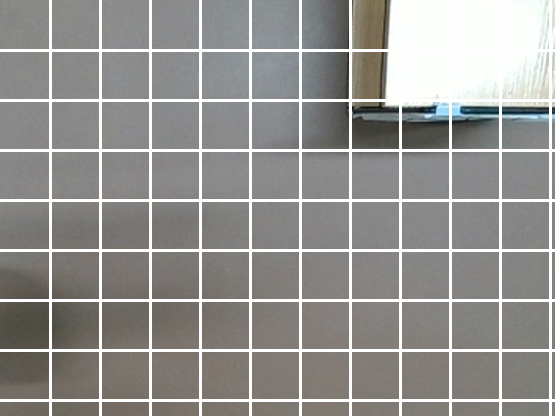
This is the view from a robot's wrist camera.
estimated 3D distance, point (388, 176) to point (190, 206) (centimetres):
21.8
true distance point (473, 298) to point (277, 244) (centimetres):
23.2
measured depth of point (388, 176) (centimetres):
64.6
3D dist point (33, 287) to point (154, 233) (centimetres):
15.4
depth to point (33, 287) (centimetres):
63.5
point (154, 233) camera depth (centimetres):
63.6
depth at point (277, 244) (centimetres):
64.8
